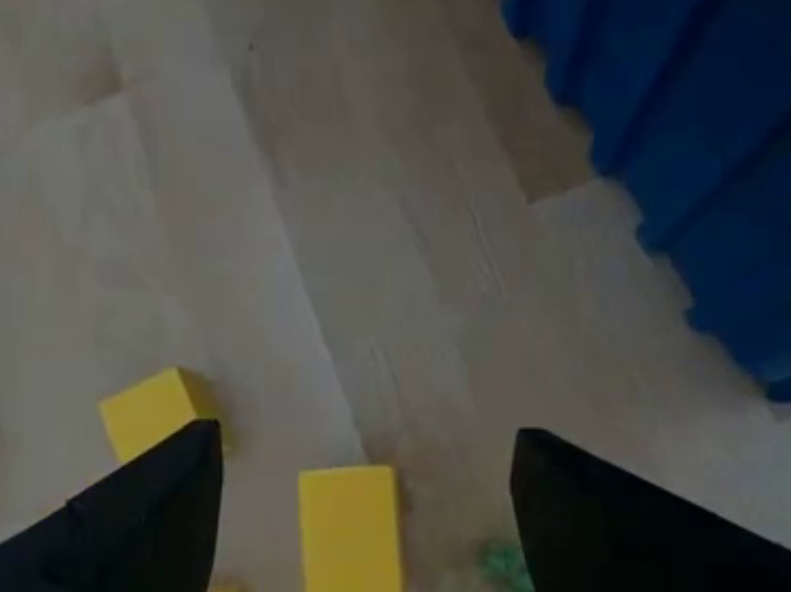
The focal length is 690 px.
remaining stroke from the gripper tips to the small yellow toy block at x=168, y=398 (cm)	11
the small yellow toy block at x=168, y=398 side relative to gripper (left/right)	left
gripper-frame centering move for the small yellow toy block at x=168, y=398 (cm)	left: 5; down: 4
